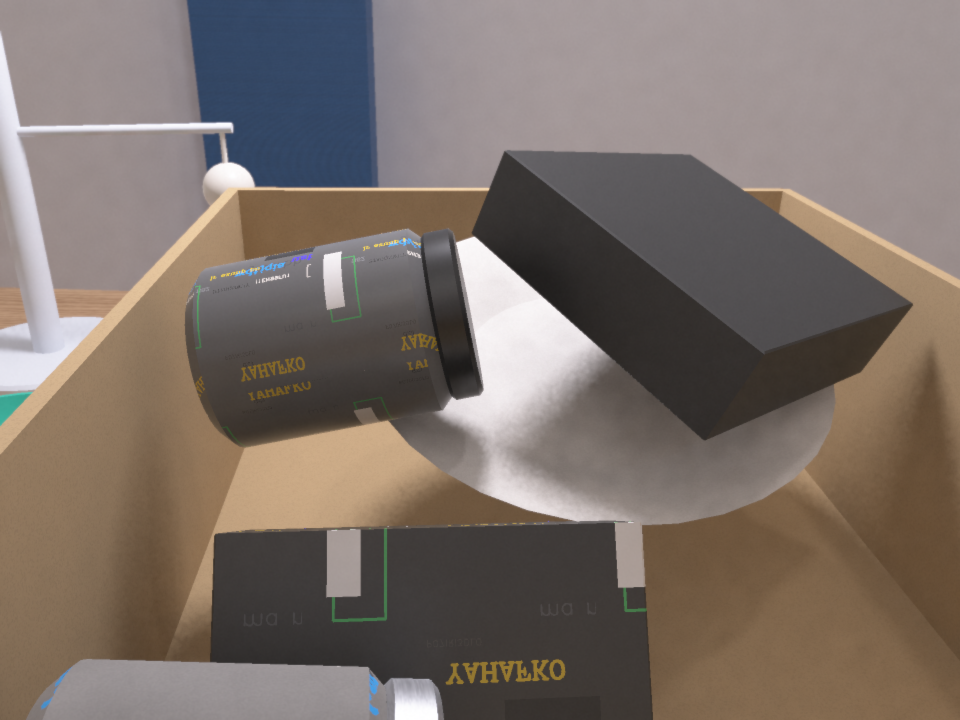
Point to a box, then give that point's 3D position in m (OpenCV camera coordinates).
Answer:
(686, 280), at (0.084, -0.032, 0.336)

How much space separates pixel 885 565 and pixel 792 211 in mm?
247

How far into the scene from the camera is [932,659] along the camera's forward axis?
402 mm

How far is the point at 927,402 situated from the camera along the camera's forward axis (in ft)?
1.393

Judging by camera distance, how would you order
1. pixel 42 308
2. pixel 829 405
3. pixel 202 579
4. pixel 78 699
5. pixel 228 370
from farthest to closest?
pixel 42 308 → pixel 202 579 → pixel 829 405 → pixel 228 370 → pixel 78 699

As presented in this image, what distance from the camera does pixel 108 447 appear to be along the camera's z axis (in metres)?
0.326

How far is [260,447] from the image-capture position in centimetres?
57.6

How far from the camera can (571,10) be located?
92.09 inches

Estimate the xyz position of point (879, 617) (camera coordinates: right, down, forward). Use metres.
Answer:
(0.208, 0.134, 0.429)

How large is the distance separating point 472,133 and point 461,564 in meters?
2.300

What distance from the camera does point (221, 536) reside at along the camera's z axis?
0.295 m

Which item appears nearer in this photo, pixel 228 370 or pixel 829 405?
pixel 228 370

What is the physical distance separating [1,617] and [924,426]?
16.43 inches

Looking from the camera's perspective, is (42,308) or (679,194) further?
(42,308)

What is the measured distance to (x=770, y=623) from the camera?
0.423 metres

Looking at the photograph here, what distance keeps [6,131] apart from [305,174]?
165.6cm

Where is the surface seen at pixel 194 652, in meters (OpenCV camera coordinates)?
(-0.138, 0.141, 0.398)

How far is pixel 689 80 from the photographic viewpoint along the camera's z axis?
242.6cm
